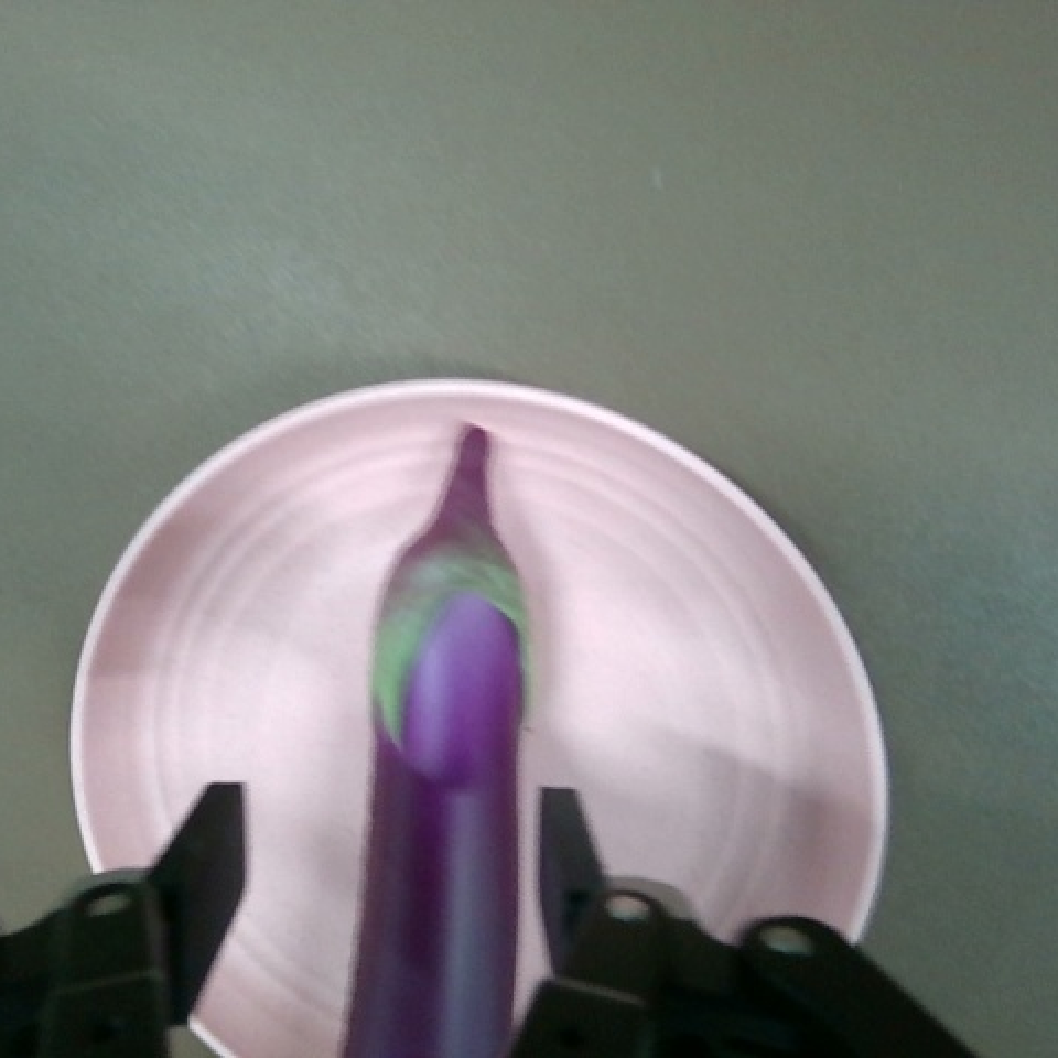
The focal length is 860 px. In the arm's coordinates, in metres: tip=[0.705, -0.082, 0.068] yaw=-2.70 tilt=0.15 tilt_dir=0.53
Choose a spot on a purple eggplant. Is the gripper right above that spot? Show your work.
Purple eggplant: pixel (433, 968)
Where the gripper would land: (403, 831)
Offset right in the picture ≈ 0.007 m
Offset up in the picture ≈ -0.028 m
Picture right, in the arm's axes = (cos(yaw), sin(yaw)) = (cos(-2.70), sin(-2.70)) = (-0.904, -0.427)
Picture up, in the arm's axes = (-sin(yaw), cos(yaw)) = (0.427, -0.904)
Move = offset right · picture right + offset up · picture up = 0.007 · (-0.904, -0.427) + (-0.028) · (0.427, -0.904) = (-0.018, 0.022) m
Goal = tip + move = (0.705, -0.082) + (-0.018, 0.022) = (0.687, -0.060) m
Length of the move = √((-0.018)² + 0.022²) = 0.028 m
Lined up (within 0.02 m)? 0.028 ≥ 0.02, so no
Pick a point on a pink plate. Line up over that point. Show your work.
Pink plate: pixel (704, 699)
Where the gripper would land: (403, 831)
Offset right in the picture ≈ 0.067 m
Offset up in the picture ≈ 0.016 m
Picture right, in the arm's axes = (cos(yaw), sin(yaw)) = (cos(-2.70), sin(-2.70)) = (-0.904, -0.427)
Picture up, in the arm's axes = (-sin(yaw), cos(yaw)) = (0.427, -0.904)
Move = offset right · picture right + offset up · picture up = 0.067 · (-0.904, -0.427) + 0.016 · (0.427, -0.904) = (-0.054, -0.043) m
Goal = tip + move = (0.705, -0.082) + (-0.054, -0.043) = (0.651, -0.125) m
Length of the move = √((-0.054)² + (-0.043)²) = 0.069 m
Lined up to begin with (within 0.02 m)? 0.069 ≥ 0.02, so no
